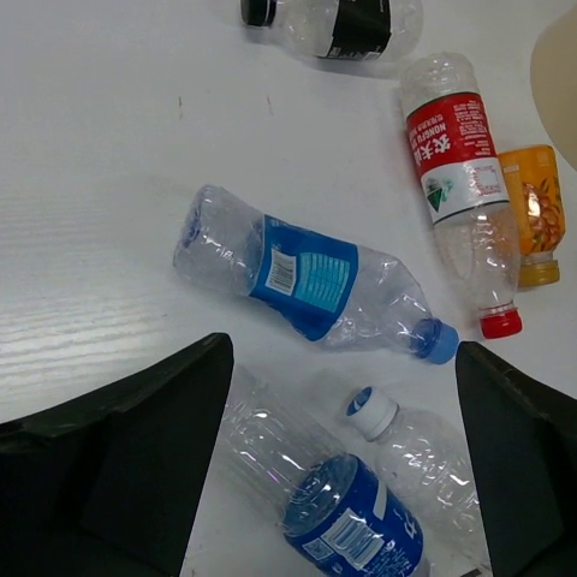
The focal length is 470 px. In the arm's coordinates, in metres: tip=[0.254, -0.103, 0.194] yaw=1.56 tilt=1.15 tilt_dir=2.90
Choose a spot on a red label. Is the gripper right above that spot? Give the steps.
Red label: at (450, 132)
Where the gripper would land: (225, 370)
Error right in the image ≈ 0.142 m
Error up in the image ≈ 0.179 m
Image right, in the arm's axes = (cos(yaw), sin(yaw)) = (cos(1.56), sin(1.56)) = (0.011, 1.000)
Image up, in the arm's axes = (-sin(yaw), cos(yaw)) = (-1.000, 0.011)
Move = error right * image right + error up * image up = 0.142 * (0.011, 1.000) + 0.179 * (-1.000, 0.011) = (-0.177, 0.144) m
Target = tip + move = (0.254, -0.103) + (-0.177, 0.144) = (0.077, 0.041) m
Length of the move = sqrt((-0.177)^2 + 0.144^2) = 0.228 m
Lined up (within 0.02 m)? 0.228 >= 0.02, so no
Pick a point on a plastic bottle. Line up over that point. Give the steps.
Plastic bottle: at (325, 29)
Where the gripper would land: (225, 370)
Error right in the image ≈ 0.043 m
Error up in the image ≈ 0.238 m
Image right, in the arm's axes = (cos(yaw), sin(yaw)) = (cos(1.56), sin(1.56)) = (0.011, 1.000)
Image up, in the arm's axes = (-sin(yaw), cos(yaw)) = (-1.000, 0.011)
Move = error right * image right + error up * image up = 0.043 * (0.011, 1.000) + 0.238 * (-1.000, 0.011) = (-0.238, 0.046) m
Target = tip + move = (0.254, -0.103) + (-0.238, 0.046) = (0.016, -0.057) m
Length of the move = sqrt((-0.238)^2 + 0.046^2) = 0.242 m
Already lined up (within 0.02 m)? 0.242 >= 0.02, so no
